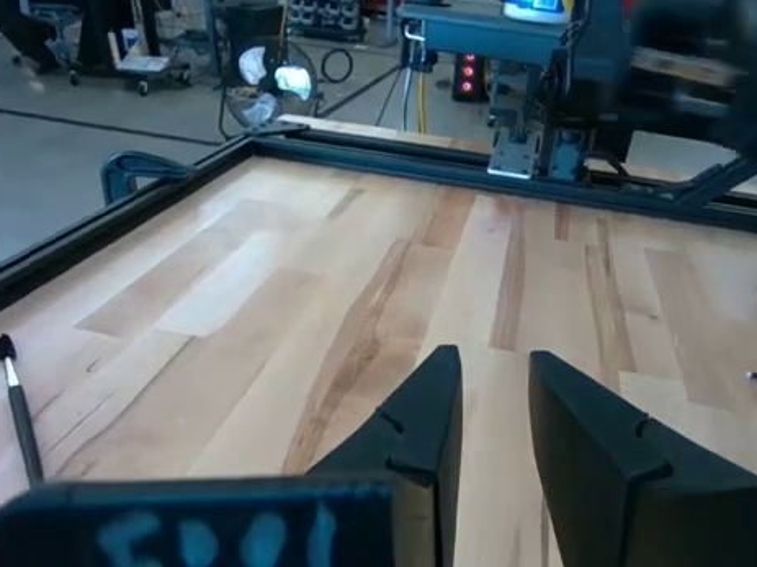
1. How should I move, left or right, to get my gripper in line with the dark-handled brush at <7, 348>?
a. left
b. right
a
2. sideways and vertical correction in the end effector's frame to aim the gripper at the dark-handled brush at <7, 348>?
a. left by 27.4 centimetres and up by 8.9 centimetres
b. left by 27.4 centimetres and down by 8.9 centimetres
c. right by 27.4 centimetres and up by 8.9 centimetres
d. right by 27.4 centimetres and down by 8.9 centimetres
b
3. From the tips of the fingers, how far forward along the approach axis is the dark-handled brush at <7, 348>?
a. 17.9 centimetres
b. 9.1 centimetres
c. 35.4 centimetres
a
